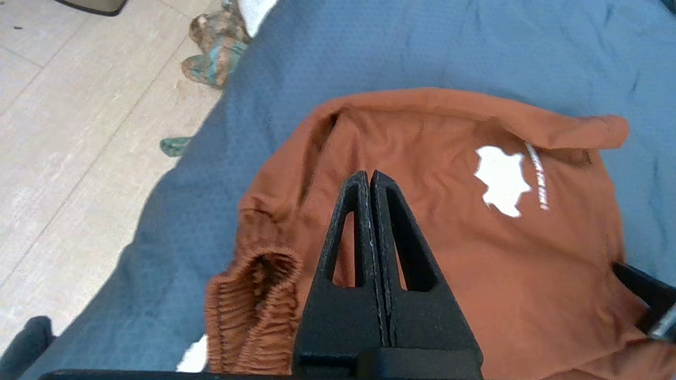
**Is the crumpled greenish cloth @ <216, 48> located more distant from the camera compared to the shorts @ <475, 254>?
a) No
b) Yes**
b)

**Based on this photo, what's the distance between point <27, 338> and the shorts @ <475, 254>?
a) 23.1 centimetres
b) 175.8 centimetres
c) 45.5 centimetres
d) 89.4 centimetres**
c)

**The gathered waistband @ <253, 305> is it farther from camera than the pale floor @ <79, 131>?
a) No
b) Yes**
a)

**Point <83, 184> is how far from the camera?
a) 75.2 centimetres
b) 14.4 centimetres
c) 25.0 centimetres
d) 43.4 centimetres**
a)

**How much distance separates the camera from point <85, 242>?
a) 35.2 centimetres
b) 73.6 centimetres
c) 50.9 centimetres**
b)

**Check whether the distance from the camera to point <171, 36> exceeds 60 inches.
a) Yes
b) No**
b)

